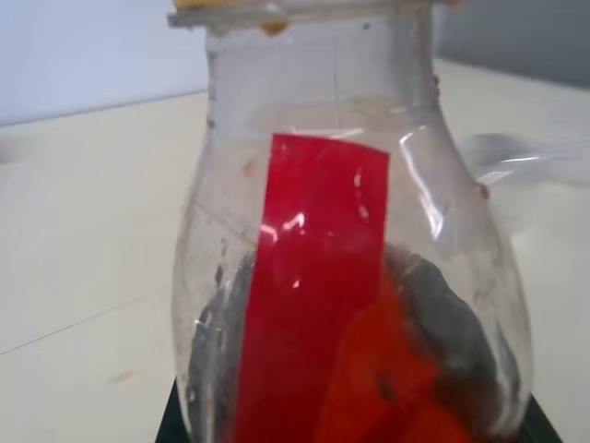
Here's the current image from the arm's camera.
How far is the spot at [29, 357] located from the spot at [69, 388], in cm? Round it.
About 3 cm.
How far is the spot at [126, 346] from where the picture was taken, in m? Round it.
About 0.19 m.
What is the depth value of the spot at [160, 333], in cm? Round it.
About 20 cm.
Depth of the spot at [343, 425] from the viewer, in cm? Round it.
About 5 cm.
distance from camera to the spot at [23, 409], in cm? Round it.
About 17 cm.
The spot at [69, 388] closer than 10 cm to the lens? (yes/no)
No.
